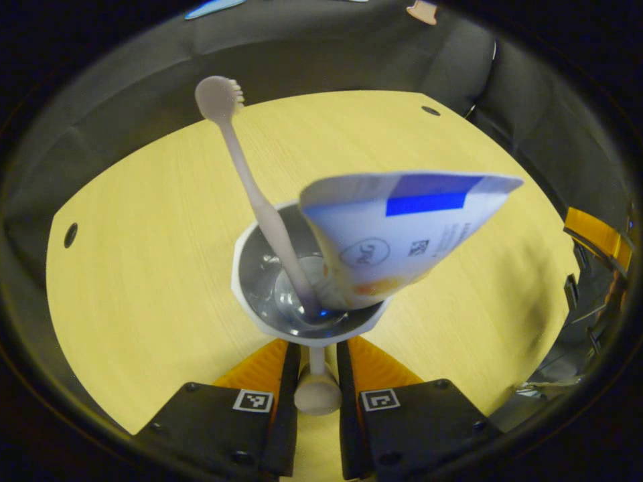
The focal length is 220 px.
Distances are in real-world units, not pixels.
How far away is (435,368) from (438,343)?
0.04 metres

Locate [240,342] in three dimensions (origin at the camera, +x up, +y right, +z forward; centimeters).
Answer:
(-11.2, -7.8, 17.6)

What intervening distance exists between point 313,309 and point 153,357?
21.6 centimetres

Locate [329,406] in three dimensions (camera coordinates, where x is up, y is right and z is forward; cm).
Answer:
(-8.1, 0.5, 6.6)

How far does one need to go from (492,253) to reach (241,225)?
1.148ft

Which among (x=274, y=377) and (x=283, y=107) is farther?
(x=283, y=107)

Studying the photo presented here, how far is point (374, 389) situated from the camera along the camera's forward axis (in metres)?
0.07

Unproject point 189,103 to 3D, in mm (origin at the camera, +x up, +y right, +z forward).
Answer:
(318, -259, 280)

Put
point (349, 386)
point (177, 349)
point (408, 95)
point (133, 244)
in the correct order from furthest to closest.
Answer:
point (408, 95) > point (133, 244) > point (177, 349) > point (349, 386)

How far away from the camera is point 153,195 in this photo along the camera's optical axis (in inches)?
9.27

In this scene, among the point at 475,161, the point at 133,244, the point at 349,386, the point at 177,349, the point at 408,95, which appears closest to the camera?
the point at 349,386

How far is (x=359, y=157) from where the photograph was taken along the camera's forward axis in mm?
291

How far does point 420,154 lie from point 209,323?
0.41 m

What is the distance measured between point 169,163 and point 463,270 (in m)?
0.47

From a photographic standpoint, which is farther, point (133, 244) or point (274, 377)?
point (133, 244)

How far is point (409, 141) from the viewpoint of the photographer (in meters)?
0.33

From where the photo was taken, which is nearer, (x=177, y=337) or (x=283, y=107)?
(x=177, y=337)

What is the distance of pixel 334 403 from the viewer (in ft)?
0.22

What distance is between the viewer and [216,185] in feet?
0.82

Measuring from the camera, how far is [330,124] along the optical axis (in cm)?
32.3

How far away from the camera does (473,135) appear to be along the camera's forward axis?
0.40 meters

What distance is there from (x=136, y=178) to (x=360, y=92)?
1.737ft

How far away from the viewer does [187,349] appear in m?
0.16
